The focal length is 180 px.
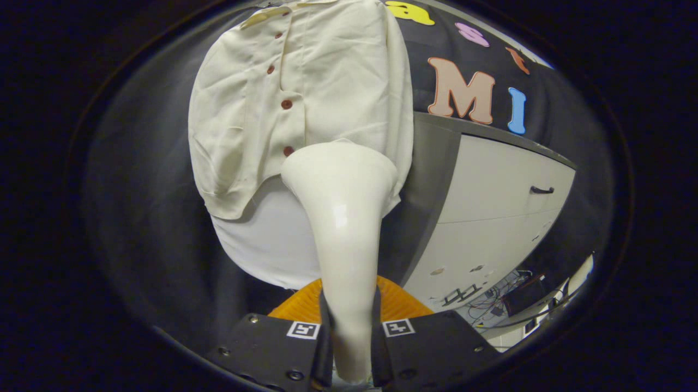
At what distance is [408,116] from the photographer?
0.22 meters

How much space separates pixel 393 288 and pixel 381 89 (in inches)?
9.44

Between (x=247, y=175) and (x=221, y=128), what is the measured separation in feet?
0.29

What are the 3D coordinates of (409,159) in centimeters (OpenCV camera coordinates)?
(8.2, -7.0, 24.5)

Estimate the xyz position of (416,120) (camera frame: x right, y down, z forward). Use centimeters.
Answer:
(9.0, -13.4, 21.7)

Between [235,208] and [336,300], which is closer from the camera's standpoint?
[336,300]

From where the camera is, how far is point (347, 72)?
0.503 ft

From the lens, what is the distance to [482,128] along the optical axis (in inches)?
5.31

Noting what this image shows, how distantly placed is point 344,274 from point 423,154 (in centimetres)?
19.0

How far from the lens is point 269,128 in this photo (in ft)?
0.57

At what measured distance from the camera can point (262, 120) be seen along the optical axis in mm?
167

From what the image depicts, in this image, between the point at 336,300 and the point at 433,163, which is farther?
the point at 433,163

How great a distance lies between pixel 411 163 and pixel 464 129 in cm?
11.5

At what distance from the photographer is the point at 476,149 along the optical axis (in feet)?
0.49

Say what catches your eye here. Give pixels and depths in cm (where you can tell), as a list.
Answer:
- cream garment steamer [344, 218]
- dark handle [539, 191]
- cream button-up shirt [305, 103]: 16.9 cm
- white garment [267, 250]

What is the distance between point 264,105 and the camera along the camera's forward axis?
6.25 inches

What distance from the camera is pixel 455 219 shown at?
214 millimetres

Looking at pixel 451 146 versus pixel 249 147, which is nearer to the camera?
pixel 451 146
